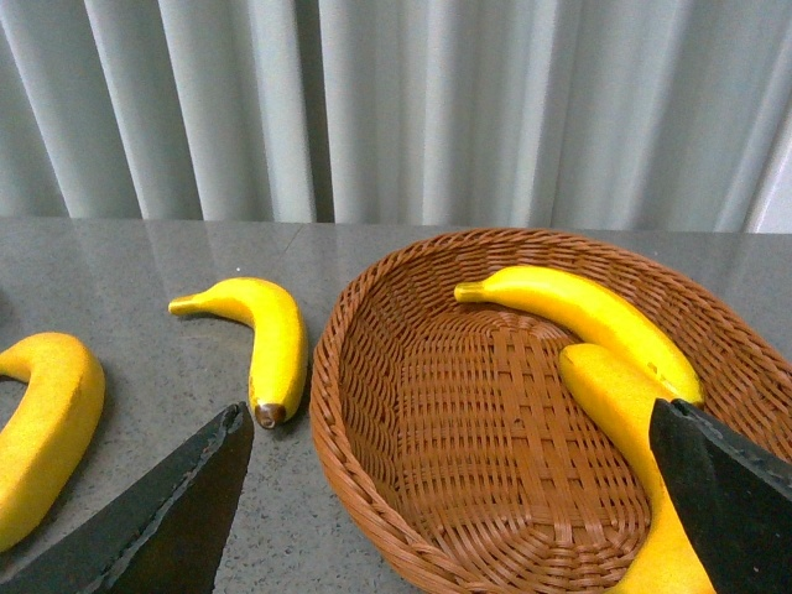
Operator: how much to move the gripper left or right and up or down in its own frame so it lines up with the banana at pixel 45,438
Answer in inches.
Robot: 7.8in to the left, 5.0in down.
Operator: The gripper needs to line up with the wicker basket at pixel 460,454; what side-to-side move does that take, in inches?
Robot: 1.1in to the right.
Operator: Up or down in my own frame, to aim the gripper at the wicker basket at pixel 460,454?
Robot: Down.
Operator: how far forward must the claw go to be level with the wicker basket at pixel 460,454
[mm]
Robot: Approx. 125mm.
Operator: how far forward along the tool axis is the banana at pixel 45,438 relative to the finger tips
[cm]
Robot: Approx. 11.5cm.
